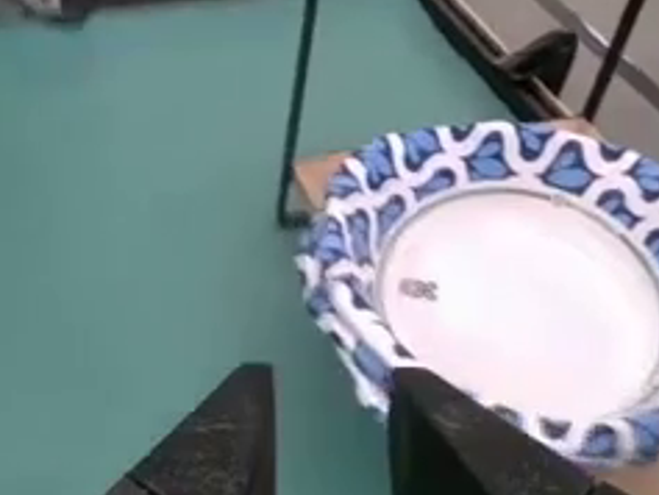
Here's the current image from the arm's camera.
Report the depth value at the point at (x=65, y=262). Tell me briefly.
Answer:
Close to 495 mm.
Say which is nearer to the lens: the point at (x=549, y=93) or the point at (x=187, y=243). Tell me briefly.
Answer:
The point at (x=187, y=243) is nearer.
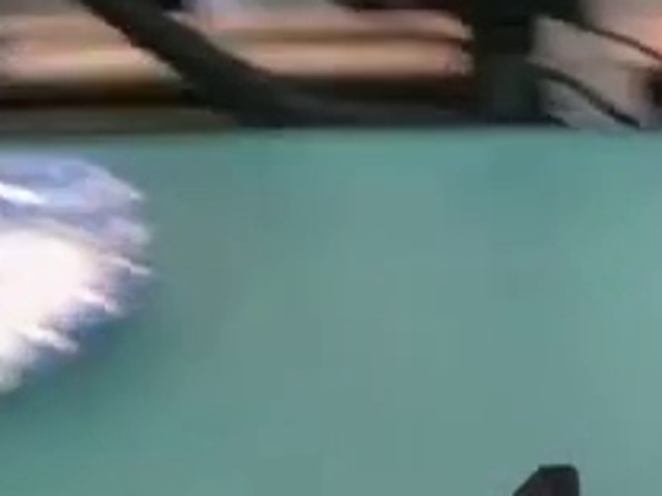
Report the depth value at the point at (x=141, y=205). Tell me briefly.
Answer:
Close to 661 mm.
Say which is nearer to the lens: the point at (x=151, y=198) or the point at (x=33, y=472). Tell me briefly.
Answer:
The point at (x=33, y=472) is nearer.
